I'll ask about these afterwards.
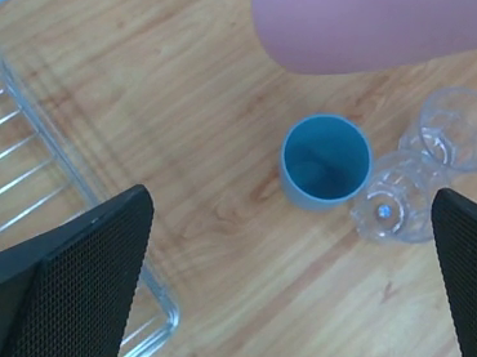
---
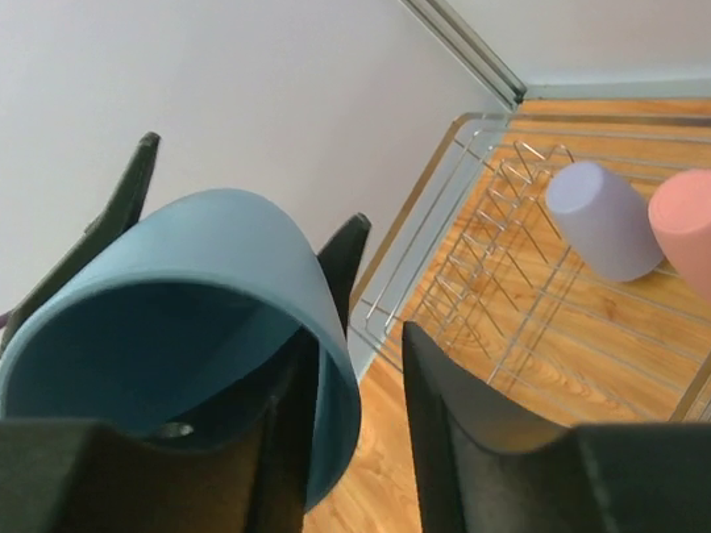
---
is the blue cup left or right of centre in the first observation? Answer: Right
